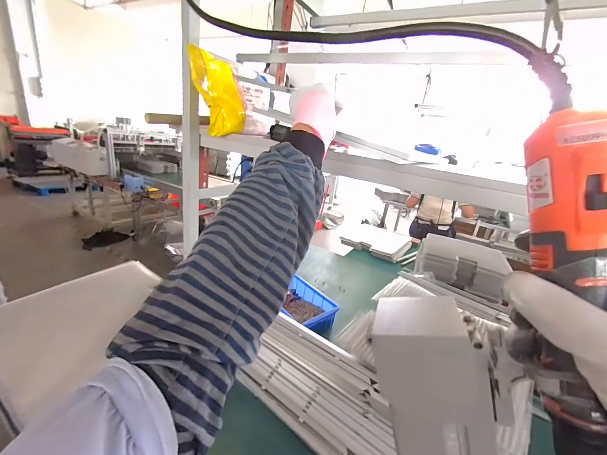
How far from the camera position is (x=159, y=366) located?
0.163m

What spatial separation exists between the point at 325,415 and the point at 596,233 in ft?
1.921

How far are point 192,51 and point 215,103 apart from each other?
4.23 inches

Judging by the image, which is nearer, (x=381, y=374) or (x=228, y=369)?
(x=381, y=374)

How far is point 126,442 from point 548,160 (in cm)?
26.2

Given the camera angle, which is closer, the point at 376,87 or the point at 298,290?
the point at 298,290

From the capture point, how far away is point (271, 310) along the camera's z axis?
23.4cm

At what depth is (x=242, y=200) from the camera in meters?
0.255

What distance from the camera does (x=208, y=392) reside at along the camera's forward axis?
0.180 meters

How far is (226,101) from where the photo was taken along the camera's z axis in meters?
0.609

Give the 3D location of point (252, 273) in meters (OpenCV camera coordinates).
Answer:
(-0.044, 0.040, 0.231)

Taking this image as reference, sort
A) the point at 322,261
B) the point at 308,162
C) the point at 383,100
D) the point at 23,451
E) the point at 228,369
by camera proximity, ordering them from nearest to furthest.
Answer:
1. the point at 23,451
2. the point at 228,369
3. the point at 308,162
4. the point at 322,261
5. the point at 383,100

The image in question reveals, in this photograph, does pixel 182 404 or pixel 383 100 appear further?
pixel 383 100

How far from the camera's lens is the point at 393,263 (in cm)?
134.9

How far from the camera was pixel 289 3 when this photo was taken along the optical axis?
0.820 meters

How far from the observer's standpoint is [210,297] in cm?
20.0

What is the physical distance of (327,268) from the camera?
1.271 meters

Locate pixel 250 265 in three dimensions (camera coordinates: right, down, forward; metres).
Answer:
(-0.046, 0.033, 0.232)

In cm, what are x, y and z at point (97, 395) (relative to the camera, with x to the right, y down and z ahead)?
(-11.2, 9.2, 14.6)

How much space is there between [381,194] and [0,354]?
9.053 ft

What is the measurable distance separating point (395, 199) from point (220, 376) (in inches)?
107.69

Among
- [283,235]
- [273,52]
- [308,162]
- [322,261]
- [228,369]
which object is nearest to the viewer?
[228,369]

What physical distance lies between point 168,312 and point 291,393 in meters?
0.523
